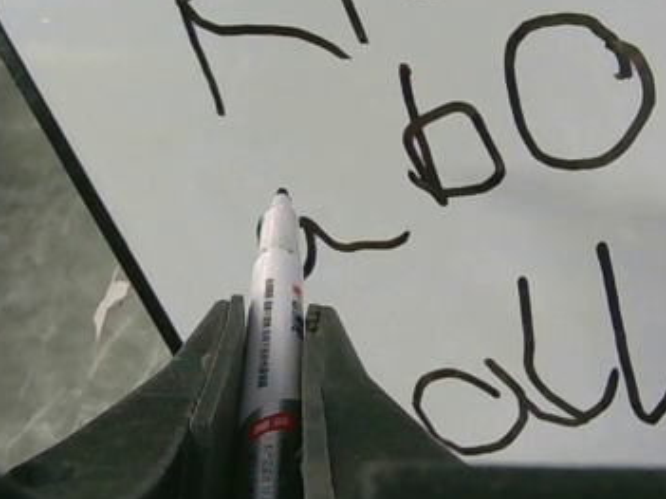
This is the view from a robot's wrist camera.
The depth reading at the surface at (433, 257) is 25.3 cm.
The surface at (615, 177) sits 23.5 cm from the camera.
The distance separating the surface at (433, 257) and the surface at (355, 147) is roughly 4.1 cm.
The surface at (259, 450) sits 10.5 cm from the camera.
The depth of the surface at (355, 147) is 24.7 cm.
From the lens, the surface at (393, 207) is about 25.1 cm away.
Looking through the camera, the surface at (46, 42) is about 25.4 cm away.
